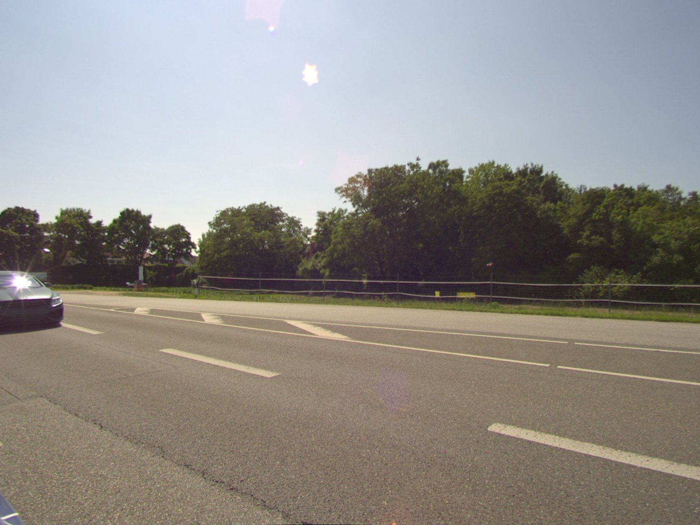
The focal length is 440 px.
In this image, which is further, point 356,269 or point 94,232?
point 94,232

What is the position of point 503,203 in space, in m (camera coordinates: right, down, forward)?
(15.20, -5.72, 44.47)

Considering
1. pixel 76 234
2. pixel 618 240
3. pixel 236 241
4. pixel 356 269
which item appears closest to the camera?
pixel 618 240

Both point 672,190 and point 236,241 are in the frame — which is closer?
point 672,190

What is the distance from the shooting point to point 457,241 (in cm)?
5013

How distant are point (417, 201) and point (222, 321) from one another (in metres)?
40.9

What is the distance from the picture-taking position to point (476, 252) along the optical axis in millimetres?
44468

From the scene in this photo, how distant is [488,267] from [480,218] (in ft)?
20.6

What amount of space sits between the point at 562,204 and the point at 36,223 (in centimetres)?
7869

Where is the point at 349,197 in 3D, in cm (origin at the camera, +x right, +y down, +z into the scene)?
(-12, -750, 5149)

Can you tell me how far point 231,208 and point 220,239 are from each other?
17.6ft

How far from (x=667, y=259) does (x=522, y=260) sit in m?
15.5

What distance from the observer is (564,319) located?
1356 centimetres

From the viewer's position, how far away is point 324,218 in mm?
56938

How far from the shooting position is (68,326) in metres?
10.9

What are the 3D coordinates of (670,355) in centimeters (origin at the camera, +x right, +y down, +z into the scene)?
(487, 138, 700)

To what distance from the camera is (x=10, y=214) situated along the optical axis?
66898mm

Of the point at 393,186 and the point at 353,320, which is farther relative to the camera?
the point at 393,186

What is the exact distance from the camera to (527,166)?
56336 mm

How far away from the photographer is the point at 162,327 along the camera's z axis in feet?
35.1

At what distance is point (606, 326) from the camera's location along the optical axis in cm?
1142

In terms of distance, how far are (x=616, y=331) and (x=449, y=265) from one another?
41.5m

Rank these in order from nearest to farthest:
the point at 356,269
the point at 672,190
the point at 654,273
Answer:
1. the point at 654,273
2. the point at 672,190
3. the point at 356,269
